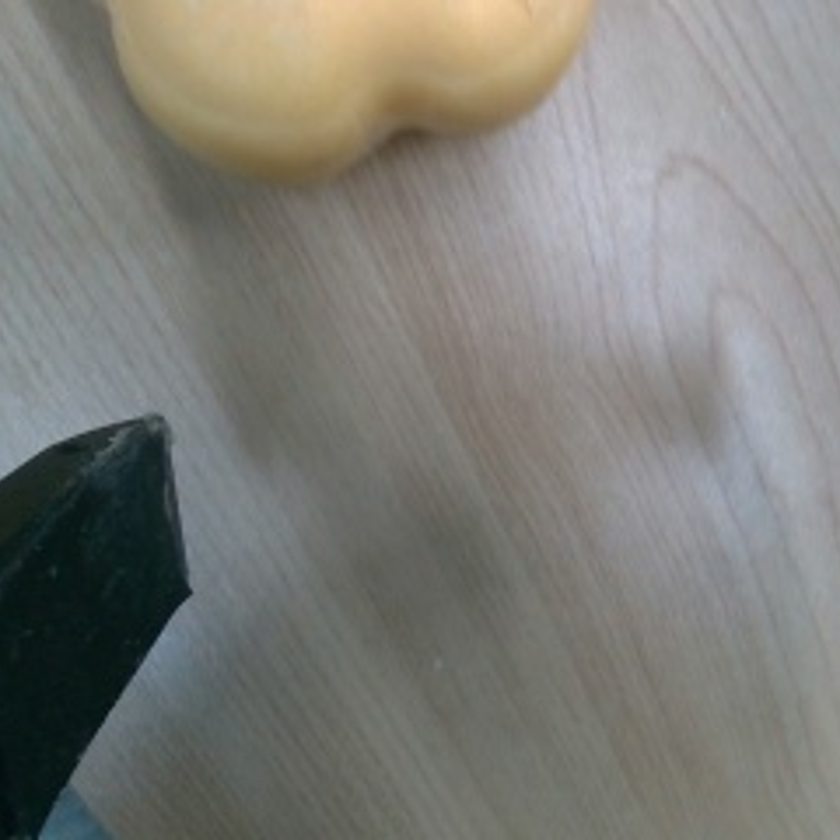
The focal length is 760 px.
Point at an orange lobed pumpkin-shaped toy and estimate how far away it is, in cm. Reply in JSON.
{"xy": [344, 71], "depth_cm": 7.7}
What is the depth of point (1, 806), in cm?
6.0
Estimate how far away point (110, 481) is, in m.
0.074
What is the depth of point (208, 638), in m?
0.121
